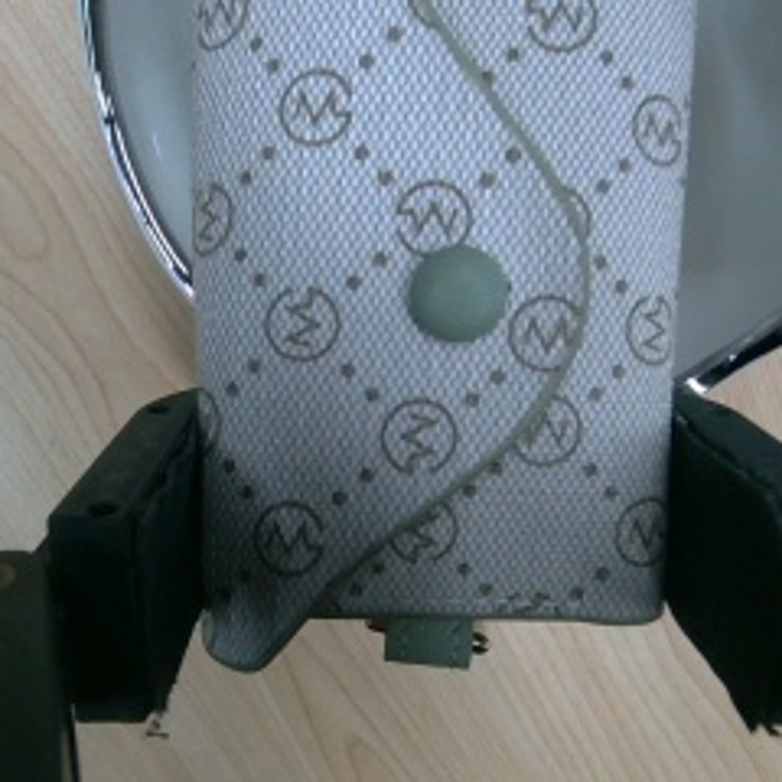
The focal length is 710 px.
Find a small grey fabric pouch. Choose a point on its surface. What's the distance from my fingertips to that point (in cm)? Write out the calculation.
Where the fingertips would meet: at (422, 431), depth: about 11.2 cm
Small grey fabric pouch: at (434, 311), depth: about 7.8 cm
Forward = object depth - fingertip depth = 7.8 - 11.2 = -3.4 cm
Right of the fingertips: about -0.1 cm
Down from the fingertips: about -1.5 cm
Distance = sqrt(forward^2 + right^2 + down^2) = sqrt((-3.4)^2 + (-0.1)^2 + (-1.5)^2) = 3.7 cm
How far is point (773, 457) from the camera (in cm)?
7.6
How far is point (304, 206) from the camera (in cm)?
7.8
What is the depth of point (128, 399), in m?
0.190
